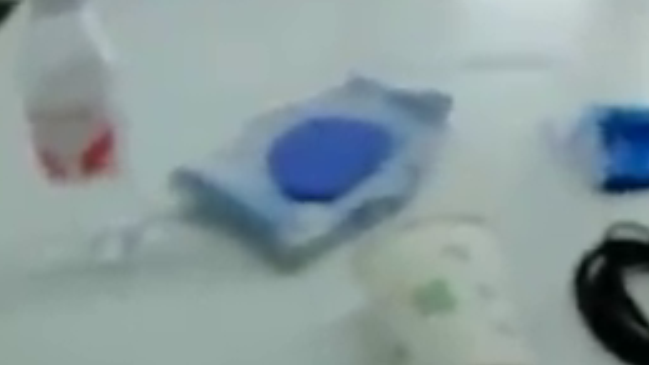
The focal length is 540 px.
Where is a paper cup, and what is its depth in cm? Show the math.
Pixel: (431, 273)
Edges: (385, 337), (510, 298)
Size in pixels = √((510 - 385)² + (337 - 298)²) = 131 px
Real size ≈ 5.8 cm
Depth = focal length · real size / size in pixels = 540 · 5.8 / 131 = 23.9 cm
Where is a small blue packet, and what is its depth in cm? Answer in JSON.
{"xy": [632, 147], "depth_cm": 42.2}
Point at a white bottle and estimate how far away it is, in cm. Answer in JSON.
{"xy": [69, 59], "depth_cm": 22.1}
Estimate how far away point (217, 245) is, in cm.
31.4
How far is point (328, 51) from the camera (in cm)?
57.5
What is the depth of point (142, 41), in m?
0.568
